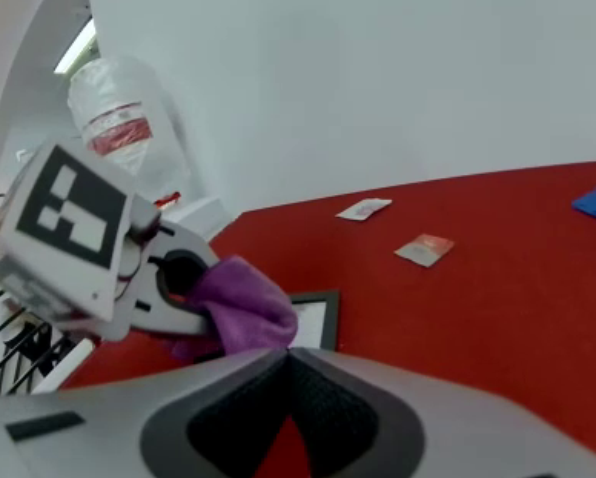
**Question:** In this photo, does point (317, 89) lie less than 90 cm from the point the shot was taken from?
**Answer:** Yes

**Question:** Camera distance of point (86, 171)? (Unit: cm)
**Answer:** Roughly 9.4 cm from the viewpoint.

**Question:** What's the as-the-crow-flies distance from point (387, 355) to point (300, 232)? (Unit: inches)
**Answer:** About 13.0 in, straight-line.

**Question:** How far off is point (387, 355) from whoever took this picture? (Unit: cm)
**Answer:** Somewhere near 19.6 cm.

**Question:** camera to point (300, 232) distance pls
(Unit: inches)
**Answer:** 19.4 in or so.

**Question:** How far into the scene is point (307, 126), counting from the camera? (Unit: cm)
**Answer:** The depth is 58.3 cm.

